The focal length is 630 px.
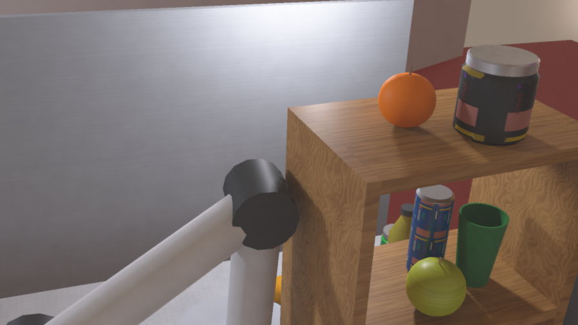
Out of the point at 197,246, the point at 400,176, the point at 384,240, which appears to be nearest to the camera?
the point at 400,176

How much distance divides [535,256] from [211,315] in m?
0.614

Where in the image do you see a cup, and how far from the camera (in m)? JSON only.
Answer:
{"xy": [479, 241], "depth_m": 0.864}

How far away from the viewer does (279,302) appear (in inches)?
49.24

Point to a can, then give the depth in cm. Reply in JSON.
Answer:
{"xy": [429, 224], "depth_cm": 87.6}

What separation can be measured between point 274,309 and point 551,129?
2.141 feet

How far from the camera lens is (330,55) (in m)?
1.381

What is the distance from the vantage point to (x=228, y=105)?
1.355 m

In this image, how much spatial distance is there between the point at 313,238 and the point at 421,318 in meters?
0.187

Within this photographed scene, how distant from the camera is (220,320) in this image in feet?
3.991

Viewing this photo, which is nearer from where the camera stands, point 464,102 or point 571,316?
point 464,102

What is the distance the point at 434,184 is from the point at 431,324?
0.244 meters

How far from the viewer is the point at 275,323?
1.207 metres

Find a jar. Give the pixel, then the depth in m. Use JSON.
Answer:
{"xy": [496, 95], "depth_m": 0.708}

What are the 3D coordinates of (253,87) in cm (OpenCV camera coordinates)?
(-7.5, -16.1, 135.6)

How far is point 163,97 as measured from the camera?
4.267 ft

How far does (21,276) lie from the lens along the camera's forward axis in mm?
1374

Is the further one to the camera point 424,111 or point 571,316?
point 571,316

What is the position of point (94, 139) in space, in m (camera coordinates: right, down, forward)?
(-0.397, -0.047, 1.292)

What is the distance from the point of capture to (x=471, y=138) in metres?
0.742
